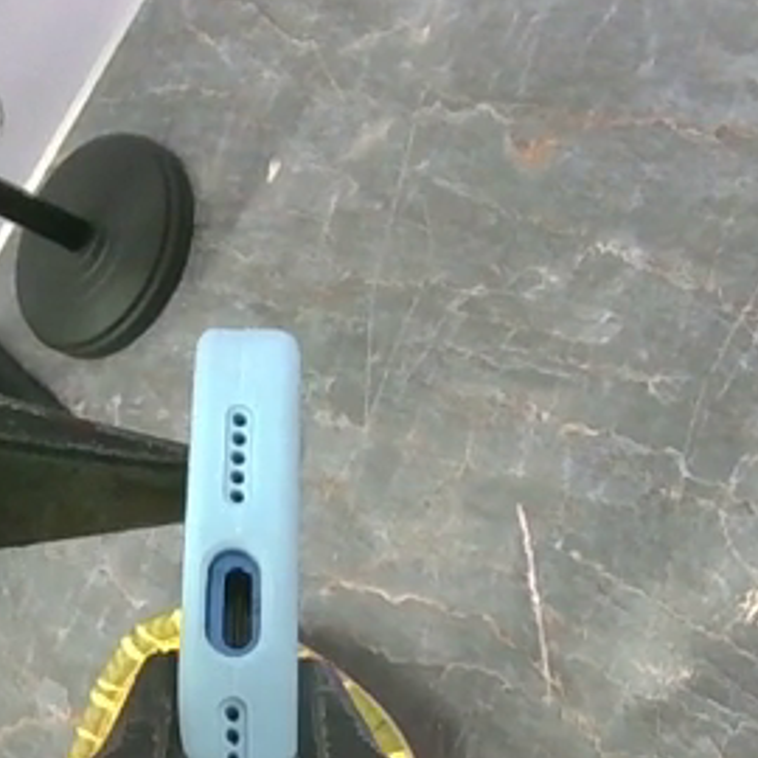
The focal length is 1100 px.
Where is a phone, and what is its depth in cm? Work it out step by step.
Pixel: (242, 529)
Edges: (181, 676), (296, 676)
Span in the image = 296 - 181 = 115 px
Real span ≈ 1.2 cm
Distance from the camera = focal length × real span / span in the image = 1100 × 1.2 / 115 = 11.5 cm
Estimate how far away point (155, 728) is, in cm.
11.4
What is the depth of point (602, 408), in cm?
37.4
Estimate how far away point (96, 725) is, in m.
0.45
